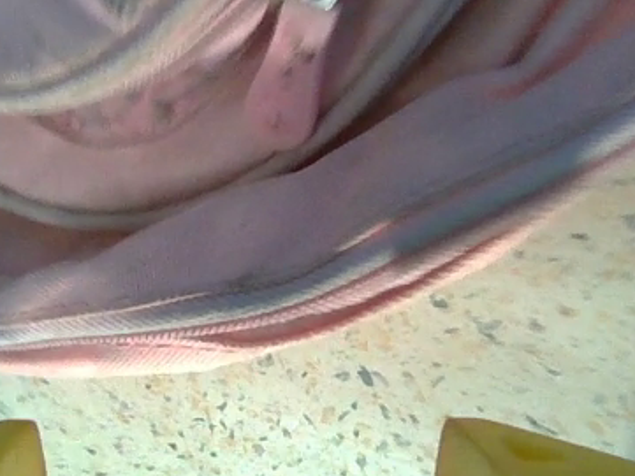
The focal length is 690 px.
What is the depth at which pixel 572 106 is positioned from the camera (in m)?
0.094

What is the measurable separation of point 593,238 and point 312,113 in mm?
70

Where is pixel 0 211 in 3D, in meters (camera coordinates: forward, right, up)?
(0.153, -0.074, 0.006)

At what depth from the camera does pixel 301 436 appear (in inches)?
7.17

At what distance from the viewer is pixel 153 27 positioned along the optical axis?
11.0cm

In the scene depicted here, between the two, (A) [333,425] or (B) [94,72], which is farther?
(A) [333,425]

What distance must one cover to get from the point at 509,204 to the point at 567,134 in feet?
0.038

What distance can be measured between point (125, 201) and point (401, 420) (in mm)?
85

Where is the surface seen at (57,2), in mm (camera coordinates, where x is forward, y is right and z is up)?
(118, -47, 43)

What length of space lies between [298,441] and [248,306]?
0.298 feet

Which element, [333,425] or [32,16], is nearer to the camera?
[32,16]

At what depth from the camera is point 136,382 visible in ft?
0.657

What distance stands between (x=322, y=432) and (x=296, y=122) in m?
0.090

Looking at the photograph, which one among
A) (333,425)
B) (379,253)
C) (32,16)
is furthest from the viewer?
(333,425)

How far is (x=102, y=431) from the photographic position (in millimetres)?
207

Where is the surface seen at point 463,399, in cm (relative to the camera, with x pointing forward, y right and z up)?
(16.6, 3.3, -3.7)

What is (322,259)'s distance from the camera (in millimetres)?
100

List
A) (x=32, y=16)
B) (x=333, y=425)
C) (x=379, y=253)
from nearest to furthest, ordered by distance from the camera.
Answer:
(x=379, y=253), (x=32, y=16), (x=333, y=425)

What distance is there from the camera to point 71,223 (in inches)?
5.84

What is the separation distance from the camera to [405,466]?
172 millimetres

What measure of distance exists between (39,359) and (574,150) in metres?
0.105

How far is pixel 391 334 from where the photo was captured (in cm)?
17.1
